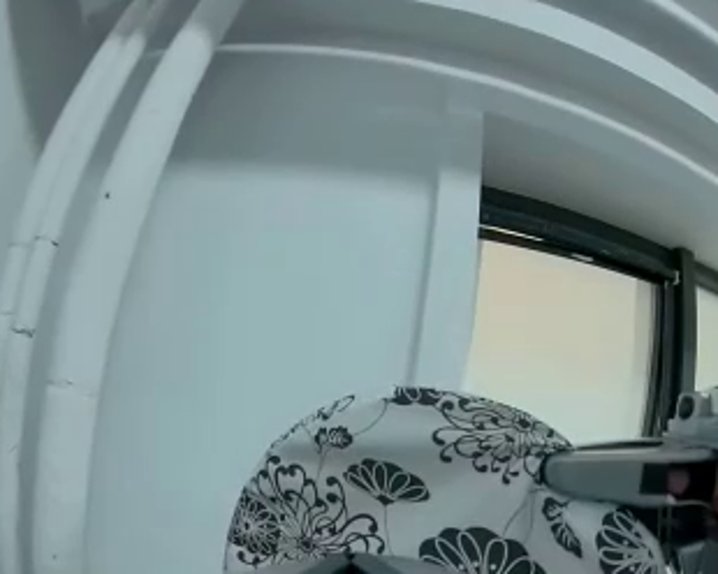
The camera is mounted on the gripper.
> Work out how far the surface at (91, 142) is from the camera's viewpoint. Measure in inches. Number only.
21.5
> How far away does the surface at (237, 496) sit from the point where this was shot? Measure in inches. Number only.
21.9
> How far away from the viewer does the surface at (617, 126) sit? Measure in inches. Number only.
33.8
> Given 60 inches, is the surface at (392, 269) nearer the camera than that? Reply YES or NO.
YES
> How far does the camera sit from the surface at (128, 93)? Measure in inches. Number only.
23.4
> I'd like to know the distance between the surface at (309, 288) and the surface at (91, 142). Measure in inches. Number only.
19.5
